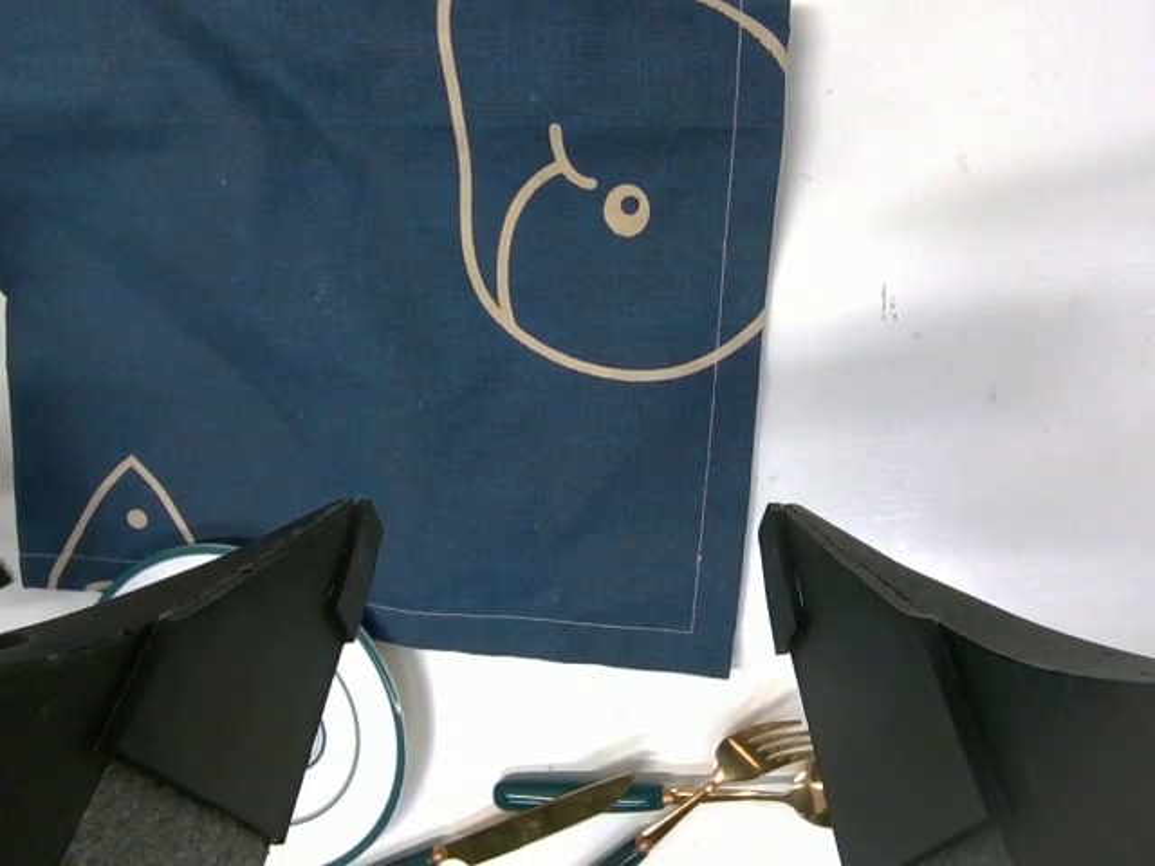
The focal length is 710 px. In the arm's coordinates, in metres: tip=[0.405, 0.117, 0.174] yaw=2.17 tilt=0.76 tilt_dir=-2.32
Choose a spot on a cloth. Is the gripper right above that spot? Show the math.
Cloth: pixel (426, 260)
Going straight down, the gripper lands at: (655, 425)
Offset right in the image ≈ -0.099 m
Offset up in the image ≈ 0.069 m
Image right, in the arm's axes = (cos(yaw), sin(yaw)) = (cos(2.17), sin(2.17)) = (-0.564, 0.826)
Image up, in the arm's axes = (-sin(yaw), cos(yaw)) = (-0.826, -0.564)
Move = offset right × image right + offset up × image up = -0.099 × (-0.564, 0.826) + 0.069 × (-0.826, -0.564) = (-0.001, -0.121) m
New position = tip + move = (0.405, 0.117) + (-0.001, -0.121) = (0.404, -0.004) m
Distance to move = √((-0.001)² + (-0.121)²) = 0.121 m
Lined up (within 0.02 m)? 0.121 ≥ 0.02, so no
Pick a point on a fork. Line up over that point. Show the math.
Fork: pixel (751, 753)
Going straight down, the gripper lands at: (655, 425)
Offset right in the image ≈ 0.044 m
Offset up in the image ≈ -0.144 m
Image right, in the arm's axes = (cos(yaw), sin(yaw)) = (cos(2.17), sin(2.17)) = (-0.564, 0.826)
Image up, in the arm's axes = (-sin(yaw), cos(yaw)) = (-0.826, -0.564)
Move = offset right × image right + offset up × image up = 0.044 × (-0.564, 0.826) + (-0.144) × (-0.826, -0.564) = (0.094, 0.118) m
New position = tip + move = (0.405, 0.117) + (0.094, 0.118) = (0.499, 0.235) m
Distance to move = √(0.094² + 0.118²) = 0.151 m
Lined up to begin with (within 0.02 m)? 0.151 ≥ 0.02, so no
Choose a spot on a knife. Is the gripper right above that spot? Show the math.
Knife: pixel (603, 794)
Going straight down, the gripper lands at: (655, 425)
Offset right in the image ≈ -0.019 m
Offset up in the image ≈ -0.168 m
Image right, in the arm's axes = (cos(yaw), sin(yaw)) = (cos(2.17), sin(2.17)) = (-0.564, 0.826)
Image up, in the arm's axes = (-sin(yaw), cos(yaw)) = (-0.826, -0.564)
Move = offset right × image right + offset up × image up = -0.019 × (-0.564, 0.826) + (-0.168) × (-0.826, -0.564) = (0.149, 0.079) m
New position = tip + move = (0.405, 0.117) + (0.149, 0.079) = (0.554, 0.196) m
Distance to move = √(0.149² + 0.079²) = 0.169 m
Lined up (within 0.02 m)? 0.169 ≥ 0.02, so no
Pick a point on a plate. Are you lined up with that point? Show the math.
Plate: pixel (351, 785)
Going straight down, the gripper lands at: (655, 425)
Offset right in the image ≈ -0.153 m
Offset up in the image ≈ -0.191 m
Image right, in the arm's axes = (cos(yaw), sin(yaw)) = (cos(2.17), sin(2.17)) = (-0.564, 0.826)
Image up, in the arm's axes = (-sin(yaw), cos(yaw)) = (-0.826, -0.564)
Move = offset right × image right + offset up × image up = -0.153 × (-0.564, 0.826) + (-0.191) × (-0.826, -0.564) = (0.244, -0.019) m
New position = tip + move = (0.405, 0.117) + (0.244, -0.019) = (0.649, 0.098) m
Distance to move = √(0.244² + (-0.019)²) = 0.245 m
Lined up (within 0.02 m)? 0.245 ≥ 0.02, so no
